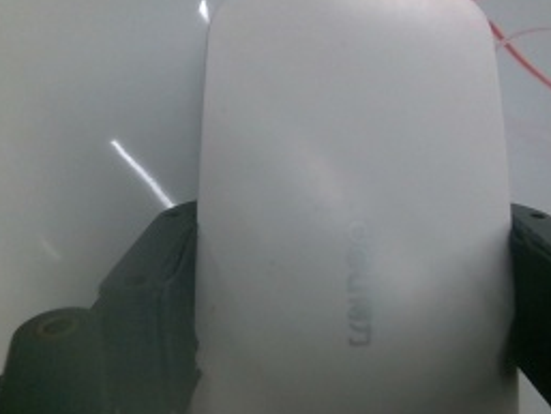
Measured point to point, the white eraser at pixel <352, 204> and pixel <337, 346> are 2.6 centimetres apart.
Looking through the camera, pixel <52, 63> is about 12.7 centimetres away.
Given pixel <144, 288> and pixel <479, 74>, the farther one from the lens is pixel <479, 74>.
